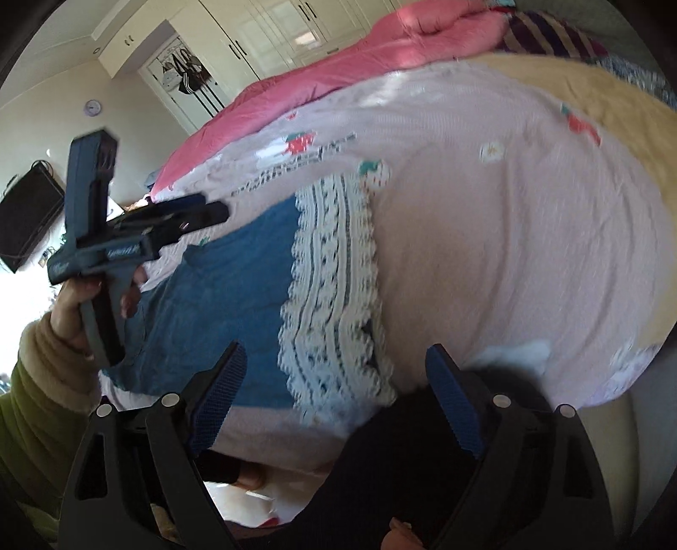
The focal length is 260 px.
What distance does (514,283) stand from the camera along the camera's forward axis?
0.135 metres

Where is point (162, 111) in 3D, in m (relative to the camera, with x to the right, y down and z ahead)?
(-2.311, -2.230, 2.313)

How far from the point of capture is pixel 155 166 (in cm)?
218.2

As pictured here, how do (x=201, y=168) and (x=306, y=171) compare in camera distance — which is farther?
(x=201, y=168)

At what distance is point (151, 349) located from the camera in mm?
276

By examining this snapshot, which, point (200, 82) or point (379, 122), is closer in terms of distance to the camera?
point (379, 122)

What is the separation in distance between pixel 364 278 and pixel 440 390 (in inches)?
3.75

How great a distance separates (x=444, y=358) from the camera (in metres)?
0.093

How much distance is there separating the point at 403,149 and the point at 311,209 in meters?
0.136

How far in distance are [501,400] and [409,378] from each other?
0.085 meters

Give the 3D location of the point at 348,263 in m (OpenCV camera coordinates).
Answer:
(0.008, -0.011, 0.181)

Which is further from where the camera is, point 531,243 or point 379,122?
point 379,122

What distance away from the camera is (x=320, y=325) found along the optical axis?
163mm

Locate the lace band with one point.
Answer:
(334, 288)

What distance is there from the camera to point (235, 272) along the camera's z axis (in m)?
0.265

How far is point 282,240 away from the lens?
242 mm

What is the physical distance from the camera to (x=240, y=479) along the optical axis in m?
0.503

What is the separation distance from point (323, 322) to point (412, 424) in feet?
0.277
